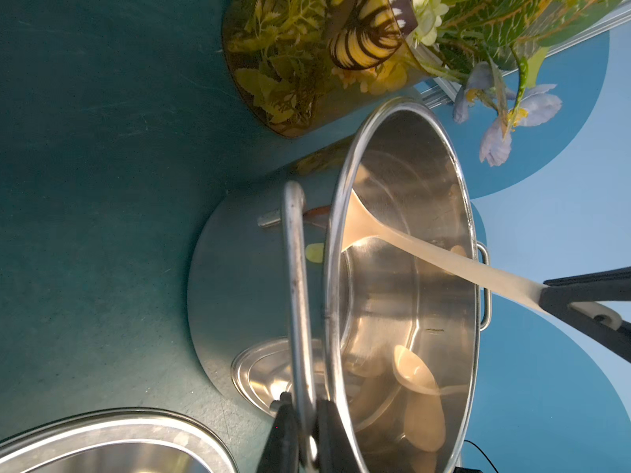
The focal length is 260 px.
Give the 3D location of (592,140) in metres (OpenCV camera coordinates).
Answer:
(0.555, -0.181, 0.545)

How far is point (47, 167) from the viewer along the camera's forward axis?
17.1 centimetres

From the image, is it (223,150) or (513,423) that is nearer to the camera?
(223,150)

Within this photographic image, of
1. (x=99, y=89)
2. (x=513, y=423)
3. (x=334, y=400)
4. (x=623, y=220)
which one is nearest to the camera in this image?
(x=334, y=400)

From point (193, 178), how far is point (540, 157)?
0.717 m

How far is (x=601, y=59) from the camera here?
1.742ft

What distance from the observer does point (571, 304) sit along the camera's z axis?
6.92 inches

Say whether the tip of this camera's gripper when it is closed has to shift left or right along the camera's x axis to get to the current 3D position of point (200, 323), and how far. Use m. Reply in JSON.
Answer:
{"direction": "left", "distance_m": 0.090}

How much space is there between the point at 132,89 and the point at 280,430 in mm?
249

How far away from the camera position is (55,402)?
16.4 centimetres

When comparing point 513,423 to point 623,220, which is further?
point 513,423

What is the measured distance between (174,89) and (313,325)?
0.773 ft

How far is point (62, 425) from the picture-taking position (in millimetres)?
164

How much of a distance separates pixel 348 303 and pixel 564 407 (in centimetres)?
61.8

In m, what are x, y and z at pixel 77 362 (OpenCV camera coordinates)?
(-0.161, 0.080, 0.174)

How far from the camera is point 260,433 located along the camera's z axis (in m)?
0.274

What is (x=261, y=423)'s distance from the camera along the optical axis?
0.274 metres

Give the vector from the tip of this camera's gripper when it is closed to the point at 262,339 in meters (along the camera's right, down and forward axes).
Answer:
(-0.030, 0.004, 0.061)

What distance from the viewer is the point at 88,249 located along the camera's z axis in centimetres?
18.3

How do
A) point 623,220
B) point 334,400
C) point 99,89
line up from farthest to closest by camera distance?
point 623,220 > point 99,89 > point 334,400

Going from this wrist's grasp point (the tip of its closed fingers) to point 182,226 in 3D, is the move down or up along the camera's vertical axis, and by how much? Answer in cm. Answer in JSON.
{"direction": "up", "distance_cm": 6.1}

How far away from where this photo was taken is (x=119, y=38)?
206 mm

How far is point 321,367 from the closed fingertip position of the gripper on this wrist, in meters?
0.009

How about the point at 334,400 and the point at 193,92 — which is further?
the point at 193,92

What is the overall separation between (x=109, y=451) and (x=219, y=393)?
3.34 inches

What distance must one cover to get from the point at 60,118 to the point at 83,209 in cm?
5.8

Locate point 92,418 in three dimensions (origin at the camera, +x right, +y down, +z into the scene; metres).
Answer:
(-0.152, 0.117, 0.174)
